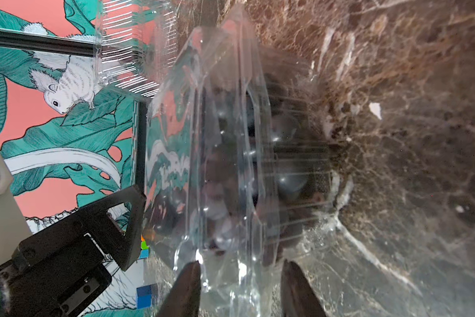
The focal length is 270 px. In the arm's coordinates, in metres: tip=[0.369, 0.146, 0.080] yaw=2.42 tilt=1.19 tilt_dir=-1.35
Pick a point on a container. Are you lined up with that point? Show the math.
Container: pixel (135, 46)
Going straight down, the gripper lands at: (374, 246)
Error right in the picture ~ -0.282 m
Error up in the picture ~ 0.170 m
Picture right, in the arm's axes = (cos(yaw), sin(yaw)) = (cos(2.42), sin(2.42)) = (-0.751, 0.661)
Picture up, in the arm's axes = (-sin(yaw), cos(yaw)) = (-0.661, -0.751)
Move = error right * picture right + error up * picture up = -0.282 * (-0.751, 0.661) + 0.170 * (-0.661, -0.751) = (0.099, -0.314) m
New position = tip + move = (0.369, 0.146) + (0.099, -0.314) = (0.468, -0.168) m
Length of the move = sqrt(0.099**2 + (-0.314)**2) = 0.329 m
Lined up (within 0.02 m)? 0.329 >= 0.02, so no
